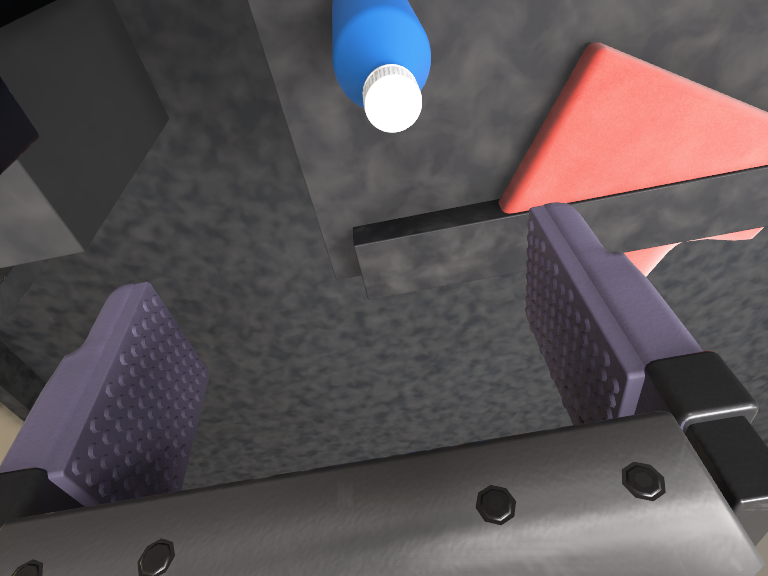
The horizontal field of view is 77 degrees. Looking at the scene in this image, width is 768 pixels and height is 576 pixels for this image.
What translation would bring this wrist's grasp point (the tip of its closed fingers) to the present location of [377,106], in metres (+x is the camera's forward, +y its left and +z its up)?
(0.132, -0.005, 0.102)

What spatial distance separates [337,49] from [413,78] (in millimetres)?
73

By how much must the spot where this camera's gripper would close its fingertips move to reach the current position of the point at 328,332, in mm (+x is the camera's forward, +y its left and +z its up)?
(1390, 166, -137)

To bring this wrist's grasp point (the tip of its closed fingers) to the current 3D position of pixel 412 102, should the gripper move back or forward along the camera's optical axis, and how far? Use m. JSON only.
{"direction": "forward", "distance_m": 0.133}

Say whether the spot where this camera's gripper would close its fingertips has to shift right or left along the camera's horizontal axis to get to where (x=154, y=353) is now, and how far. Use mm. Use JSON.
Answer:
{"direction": "left", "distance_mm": 46}

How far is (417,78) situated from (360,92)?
0.119 feet

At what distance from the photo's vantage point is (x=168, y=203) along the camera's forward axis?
118.0 cm

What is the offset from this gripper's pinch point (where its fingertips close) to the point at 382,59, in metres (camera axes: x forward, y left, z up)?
(0.148, -0.008, 0.135)

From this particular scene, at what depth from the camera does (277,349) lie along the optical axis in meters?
1.553

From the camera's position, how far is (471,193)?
582mm

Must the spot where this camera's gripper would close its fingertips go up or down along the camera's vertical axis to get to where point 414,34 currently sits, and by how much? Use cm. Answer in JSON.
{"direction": "up", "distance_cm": 16.0}

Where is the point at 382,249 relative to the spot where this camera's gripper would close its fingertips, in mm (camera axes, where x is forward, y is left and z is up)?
(446, -7, 49)

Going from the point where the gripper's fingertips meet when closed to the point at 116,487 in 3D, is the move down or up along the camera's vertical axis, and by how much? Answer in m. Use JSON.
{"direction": "down", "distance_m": 0.036}

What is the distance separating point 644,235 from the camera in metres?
0.595

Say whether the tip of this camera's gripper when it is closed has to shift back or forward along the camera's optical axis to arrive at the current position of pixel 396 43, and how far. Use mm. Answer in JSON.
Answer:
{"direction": "forward", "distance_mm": 155}

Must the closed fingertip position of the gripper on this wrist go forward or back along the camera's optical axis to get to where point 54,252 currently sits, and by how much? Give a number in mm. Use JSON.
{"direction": "forward", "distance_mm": 294}

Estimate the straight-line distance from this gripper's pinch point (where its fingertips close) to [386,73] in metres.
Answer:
0.171

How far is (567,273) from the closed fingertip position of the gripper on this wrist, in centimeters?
5.7

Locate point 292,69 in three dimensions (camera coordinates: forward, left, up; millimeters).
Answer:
(473, 90, 214)

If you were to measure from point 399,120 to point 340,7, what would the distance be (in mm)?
144
